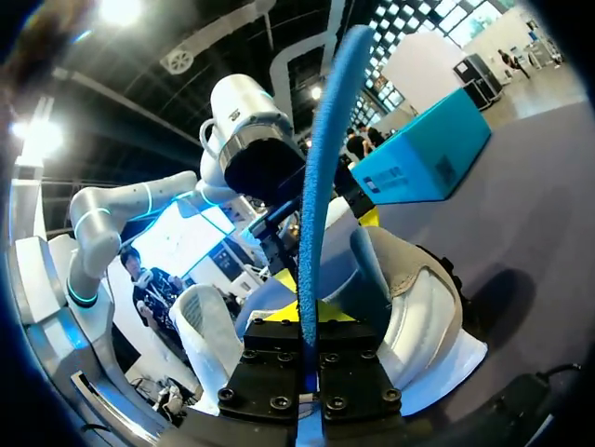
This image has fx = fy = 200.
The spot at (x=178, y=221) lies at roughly 162 cm from the camera.
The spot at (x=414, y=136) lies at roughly 27 cm from the camera.
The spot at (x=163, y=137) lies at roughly 374 cm from the camera.
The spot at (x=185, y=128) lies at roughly 427 cm from the camera.
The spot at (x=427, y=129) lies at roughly 27 cm from the camera.
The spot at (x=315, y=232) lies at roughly 7 cm from the camera.
